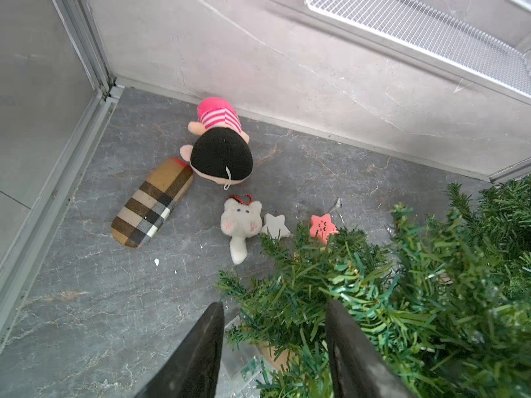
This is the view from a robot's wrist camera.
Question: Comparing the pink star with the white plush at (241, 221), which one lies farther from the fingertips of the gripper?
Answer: pink star

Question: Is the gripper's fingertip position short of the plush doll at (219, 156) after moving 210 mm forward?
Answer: Yes.

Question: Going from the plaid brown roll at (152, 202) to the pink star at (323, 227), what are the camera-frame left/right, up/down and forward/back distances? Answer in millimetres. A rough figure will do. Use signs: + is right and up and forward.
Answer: [299, -52, 92]

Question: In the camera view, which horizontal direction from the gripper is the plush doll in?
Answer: left

